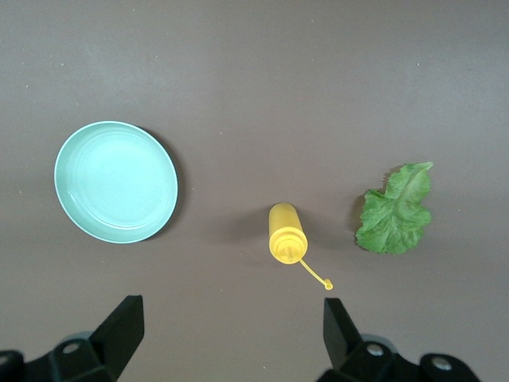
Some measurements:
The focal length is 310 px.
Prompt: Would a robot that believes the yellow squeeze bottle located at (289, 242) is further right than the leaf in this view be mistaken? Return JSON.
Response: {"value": "yes"}

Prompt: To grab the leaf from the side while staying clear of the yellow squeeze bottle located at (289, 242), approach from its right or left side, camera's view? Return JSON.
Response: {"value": "right"}

